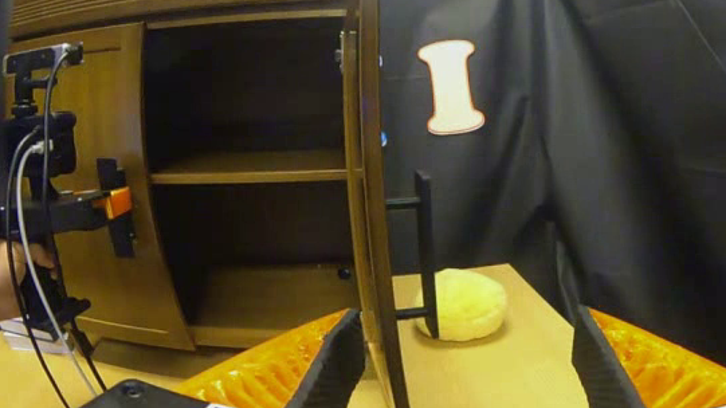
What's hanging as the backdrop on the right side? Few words a dark, wrinkled sheet
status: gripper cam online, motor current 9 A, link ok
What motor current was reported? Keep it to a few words 9 A
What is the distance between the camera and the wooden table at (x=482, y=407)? about 1.7 feet
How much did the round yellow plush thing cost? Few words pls can't tell from the photo
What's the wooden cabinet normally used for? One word storage
